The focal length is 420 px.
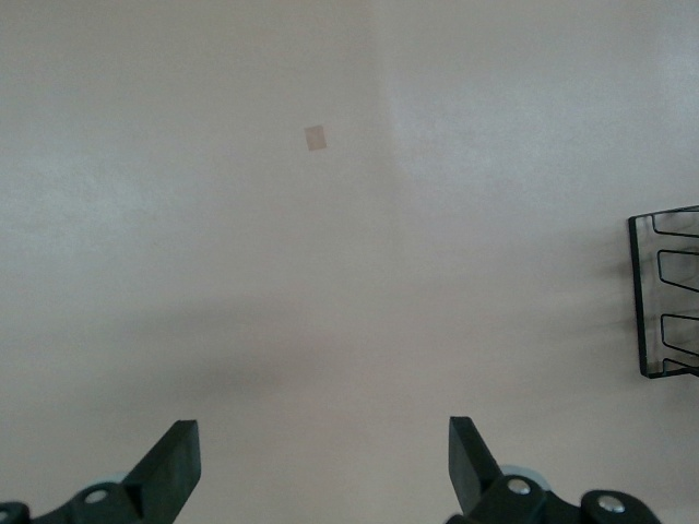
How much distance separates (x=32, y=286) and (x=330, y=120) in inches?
17.88

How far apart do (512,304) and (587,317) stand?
10.6 cm

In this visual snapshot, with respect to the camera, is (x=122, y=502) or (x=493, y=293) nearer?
(x=122, y=502)

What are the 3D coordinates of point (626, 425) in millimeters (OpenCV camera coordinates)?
(389, 226, 597)

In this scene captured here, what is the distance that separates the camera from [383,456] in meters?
0.596

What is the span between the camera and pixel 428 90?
0.541 meters

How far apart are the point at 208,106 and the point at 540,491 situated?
0.558m

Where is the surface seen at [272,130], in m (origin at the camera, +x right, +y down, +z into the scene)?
(-0.103, -0.175, 0.544)

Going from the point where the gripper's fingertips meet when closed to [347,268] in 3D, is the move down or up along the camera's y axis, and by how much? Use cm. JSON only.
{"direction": "up", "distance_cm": 6.1}

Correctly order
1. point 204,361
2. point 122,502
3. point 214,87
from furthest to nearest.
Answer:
point 204,361, point 214,87, point 122,502

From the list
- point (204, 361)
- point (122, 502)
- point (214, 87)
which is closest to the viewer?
point (122, 502)

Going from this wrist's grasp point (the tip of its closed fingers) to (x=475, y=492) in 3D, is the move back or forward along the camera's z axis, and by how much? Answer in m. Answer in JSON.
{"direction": "back", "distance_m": 0.046}

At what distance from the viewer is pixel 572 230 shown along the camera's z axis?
565 millimetres

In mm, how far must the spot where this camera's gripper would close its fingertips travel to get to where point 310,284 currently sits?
407

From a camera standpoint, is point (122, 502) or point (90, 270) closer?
point (122, 502)

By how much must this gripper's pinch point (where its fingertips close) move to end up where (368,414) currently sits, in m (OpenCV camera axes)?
(0.032, 0.143, 0.424)

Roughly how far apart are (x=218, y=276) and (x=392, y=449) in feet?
1.116

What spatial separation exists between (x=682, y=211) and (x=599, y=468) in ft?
1.240

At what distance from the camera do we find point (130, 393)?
1.902 ft

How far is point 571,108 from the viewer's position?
0.547m

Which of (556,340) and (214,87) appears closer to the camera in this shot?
(214,87)

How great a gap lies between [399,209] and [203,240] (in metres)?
0.261

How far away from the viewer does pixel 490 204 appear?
0.559 meters

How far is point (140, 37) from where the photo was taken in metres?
0.528

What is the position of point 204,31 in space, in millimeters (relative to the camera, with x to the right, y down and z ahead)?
(-186, -297, 528)

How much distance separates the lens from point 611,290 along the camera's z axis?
1.886 ft

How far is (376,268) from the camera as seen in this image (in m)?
0.566
